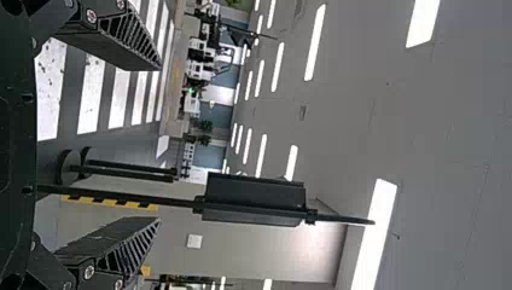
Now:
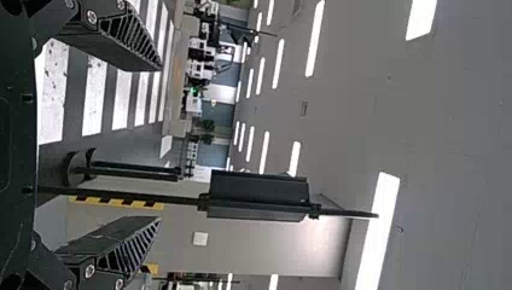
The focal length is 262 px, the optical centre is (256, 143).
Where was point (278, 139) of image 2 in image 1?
[275, 142]
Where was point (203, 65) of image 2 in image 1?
[202, 66]
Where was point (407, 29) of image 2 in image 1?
[407, 37]
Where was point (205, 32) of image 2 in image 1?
[206, 33]
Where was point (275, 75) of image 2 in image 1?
[275, 78]
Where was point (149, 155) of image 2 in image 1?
[145, 155]
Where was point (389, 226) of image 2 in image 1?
[385, 234]
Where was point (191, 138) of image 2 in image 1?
[188, 138]
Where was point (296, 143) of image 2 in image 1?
[294, 146]
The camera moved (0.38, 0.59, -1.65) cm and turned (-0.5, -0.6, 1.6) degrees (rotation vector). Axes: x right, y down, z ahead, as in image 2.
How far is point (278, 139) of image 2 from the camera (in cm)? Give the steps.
Same point in image 1: (275, 142)
Lens distortion: small
Without the rotation = (275, 142) rotated by (0.5, 0.6, -1.6) degrees = (278, 139)
Disparity in x = 278 - 278 = 0 px, too small to triangulate
Depth ≈ 556.7 cm
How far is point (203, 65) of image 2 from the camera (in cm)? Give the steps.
Same point in image 1: (202, 66)
Lens distortion: small
Without the rotation = (202, 66) rotated by (0.5, 0.6, -1.6) degrees = (203, 65)
Disparity in x = 203 - 203 = 0 px, too small to triangulate
Depth ≈ 872.2 cm
